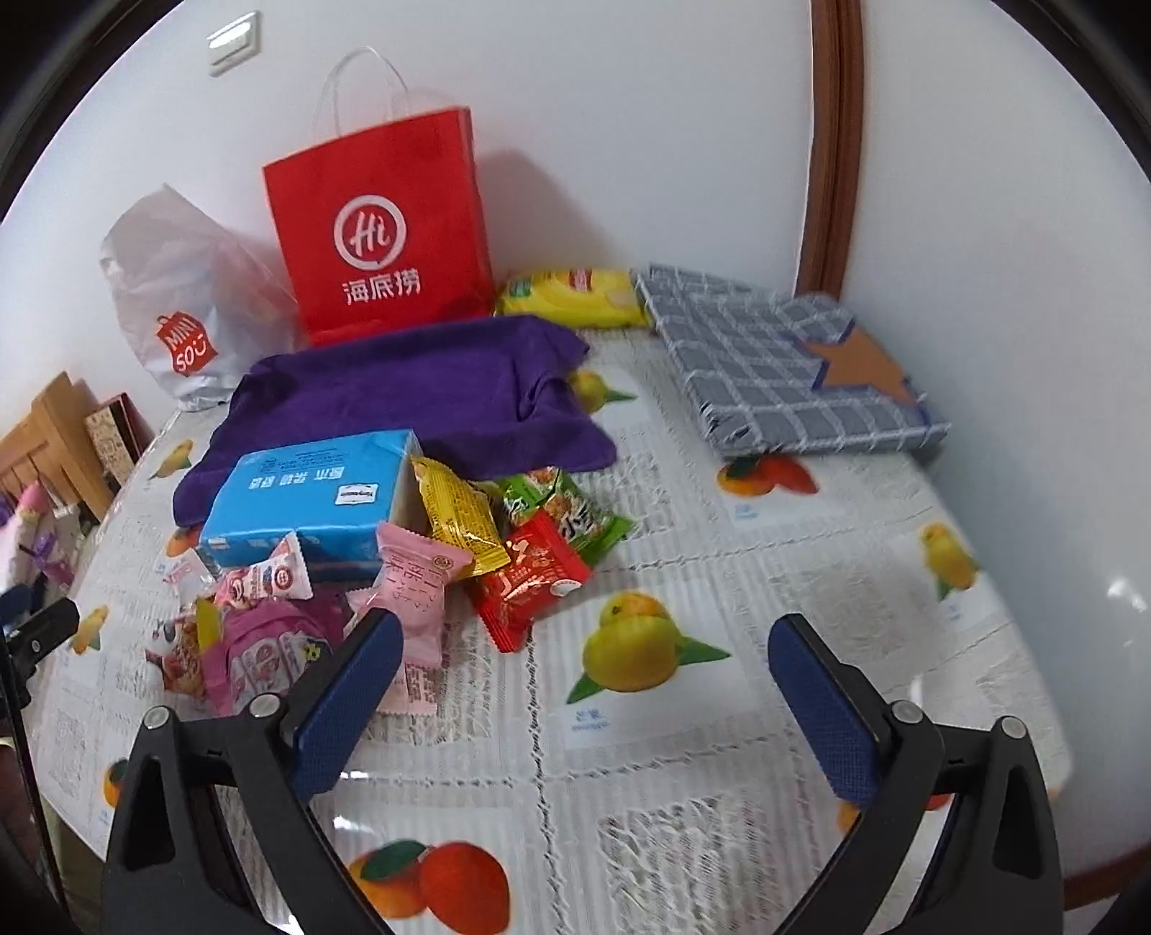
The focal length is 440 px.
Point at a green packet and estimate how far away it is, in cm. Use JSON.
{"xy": [585, 527], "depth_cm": 25.9}
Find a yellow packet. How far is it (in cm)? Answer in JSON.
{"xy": [461, 521], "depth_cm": 23.3}
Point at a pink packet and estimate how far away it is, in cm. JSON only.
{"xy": [281, 576], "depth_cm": 20.8}
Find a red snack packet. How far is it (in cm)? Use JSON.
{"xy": [545, 569], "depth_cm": 22.1}
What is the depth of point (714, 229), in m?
0.52
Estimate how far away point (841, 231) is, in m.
0.46
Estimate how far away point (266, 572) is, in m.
0.21
